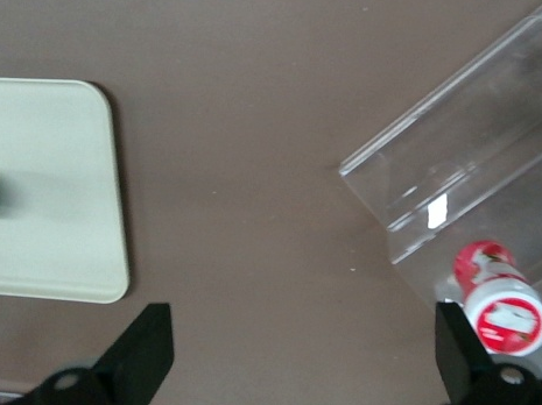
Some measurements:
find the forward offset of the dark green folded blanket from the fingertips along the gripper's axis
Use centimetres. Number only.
no dark green folded blanket visible
Find a red gum bottle and give the pixel.
(500, 299)
